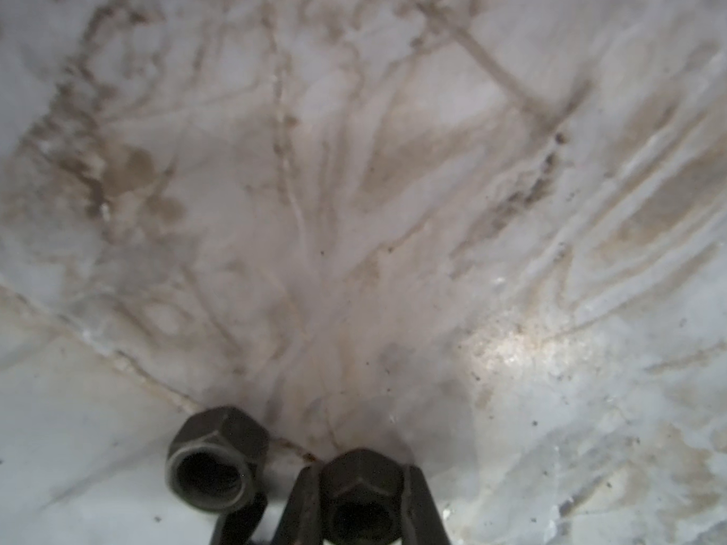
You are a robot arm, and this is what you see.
Edge to edge, how wide is the black nut at pixel (x=221, y=442), in inches?
0.9in
